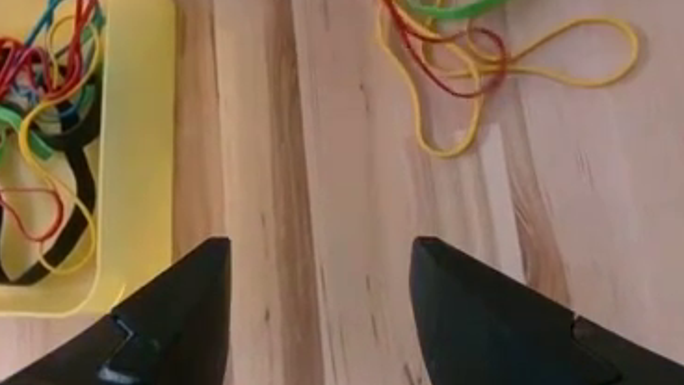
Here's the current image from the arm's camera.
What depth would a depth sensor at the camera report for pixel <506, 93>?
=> 10.3 in
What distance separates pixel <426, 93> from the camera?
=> 10.7 in
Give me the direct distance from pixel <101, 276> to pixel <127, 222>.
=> 1.3 in
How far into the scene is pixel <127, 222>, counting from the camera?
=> 10.0 in
